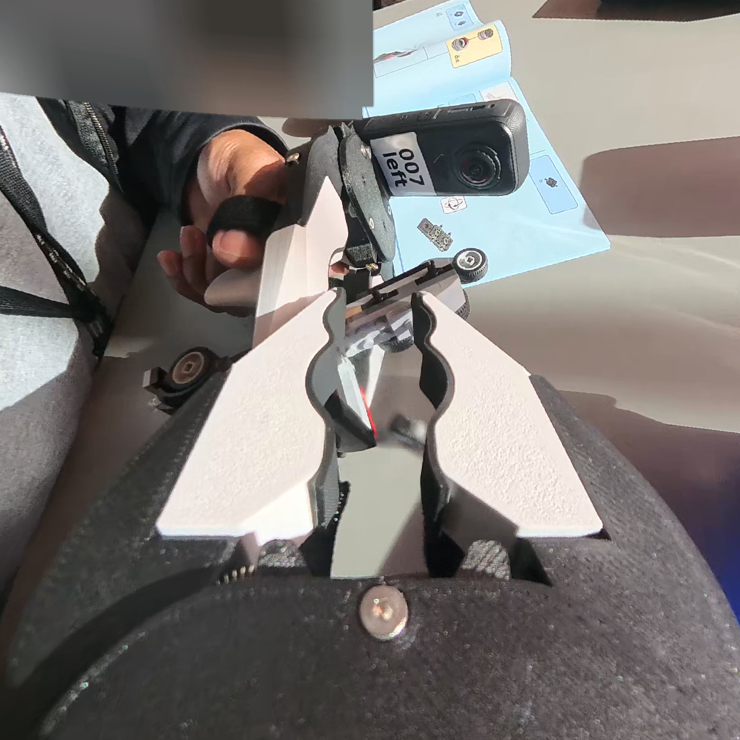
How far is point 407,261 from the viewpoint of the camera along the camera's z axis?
26.0 cm

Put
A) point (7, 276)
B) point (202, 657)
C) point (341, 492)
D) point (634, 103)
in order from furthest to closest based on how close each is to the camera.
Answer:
point (634, 103)
point (7, 276)
point (341, 492)
point (202, 657)

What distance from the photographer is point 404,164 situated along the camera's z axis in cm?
21.9

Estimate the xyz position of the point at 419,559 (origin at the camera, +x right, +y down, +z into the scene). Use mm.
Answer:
(23, 83, 187)

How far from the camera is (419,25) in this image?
38.5cm

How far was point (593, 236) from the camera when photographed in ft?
0.746

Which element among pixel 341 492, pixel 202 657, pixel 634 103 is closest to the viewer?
pixel 202 657

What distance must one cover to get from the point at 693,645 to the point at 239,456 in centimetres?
7.2

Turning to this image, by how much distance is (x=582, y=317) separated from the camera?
210 millimetres

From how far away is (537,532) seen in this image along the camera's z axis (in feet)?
0.216

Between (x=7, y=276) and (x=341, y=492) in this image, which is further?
(x=7, y=276)

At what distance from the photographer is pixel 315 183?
16.1cm

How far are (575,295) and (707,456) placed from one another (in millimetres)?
95

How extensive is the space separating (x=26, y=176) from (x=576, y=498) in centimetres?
34.1

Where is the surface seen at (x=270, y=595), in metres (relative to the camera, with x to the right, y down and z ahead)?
(-0.012, 0.028, 0.055)

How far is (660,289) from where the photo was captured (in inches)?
7.99

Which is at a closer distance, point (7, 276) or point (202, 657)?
point (202, 657)

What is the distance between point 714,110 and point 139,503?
0.365 metres

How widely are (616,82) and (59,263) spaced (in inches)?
16.24

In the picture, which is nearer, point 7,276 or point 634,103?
point 7,276

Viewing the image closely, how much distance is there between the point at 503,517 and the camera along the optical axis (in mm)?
67

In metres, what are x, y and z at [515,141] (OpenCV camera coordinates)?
(0.070, -0.110, 0.182)

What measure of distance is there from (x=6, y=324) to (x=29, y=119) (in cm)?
13.9
